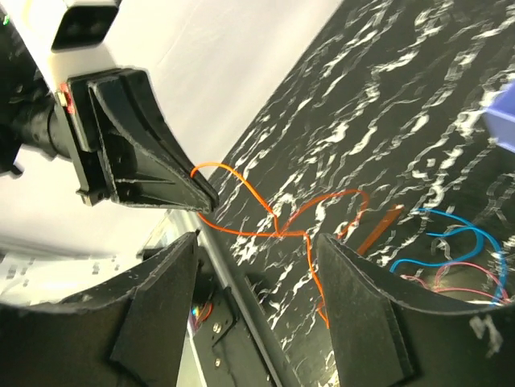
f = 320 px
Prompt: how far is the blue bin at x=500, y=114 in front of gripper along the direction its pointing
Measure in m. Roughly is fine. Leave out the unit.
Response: 0.17

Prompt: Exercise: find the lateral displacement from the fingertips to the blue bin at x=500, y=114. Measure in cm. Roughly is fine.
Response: right: 23

